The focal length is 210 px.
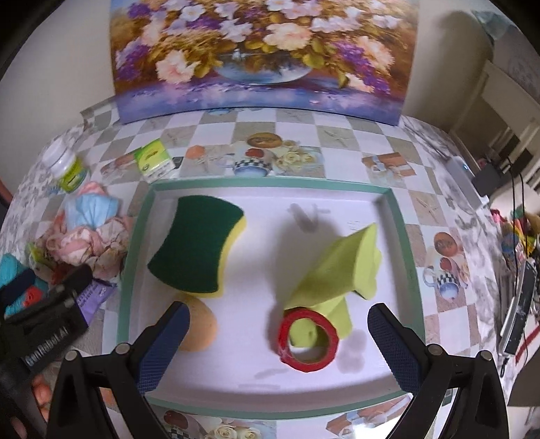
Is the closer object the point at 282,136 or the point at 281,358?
the point at 281,358

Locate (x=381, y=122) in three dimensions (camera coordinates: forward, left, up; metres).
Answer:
(0.364, -0.225, 0.205)

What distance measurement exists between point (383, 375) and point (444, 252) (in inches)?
7.38

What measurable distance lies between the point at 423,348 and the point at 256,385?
157 millimetres

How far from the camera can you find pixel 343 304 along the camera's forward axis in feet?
0.616

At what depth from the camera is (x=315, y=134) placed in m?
0.321

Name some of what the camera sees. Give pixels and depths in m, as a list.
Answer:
- tray (269, 183): 0.239 m
- red tape roll (307, 339): 0.170 m

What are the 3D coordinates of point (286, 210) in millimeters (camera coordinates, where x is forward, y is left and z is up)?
(244, -18, 11)

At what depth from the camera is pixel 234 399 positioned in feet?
0.467

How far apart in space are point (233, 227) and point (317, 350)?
0.461ft

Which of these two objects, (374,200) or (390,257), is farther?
(374,200)

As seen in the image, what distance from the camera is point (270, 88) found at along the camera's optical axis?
1.101 ft

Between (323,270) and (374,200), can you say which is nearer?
(323,270)

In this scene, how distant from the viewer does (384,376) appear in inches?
5.88

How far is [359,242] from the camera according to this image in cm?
13.8

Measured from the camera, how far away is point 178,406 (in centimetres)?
11.9

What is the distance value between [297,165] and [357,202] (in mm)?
93

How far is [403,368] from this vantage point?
0.186 feet
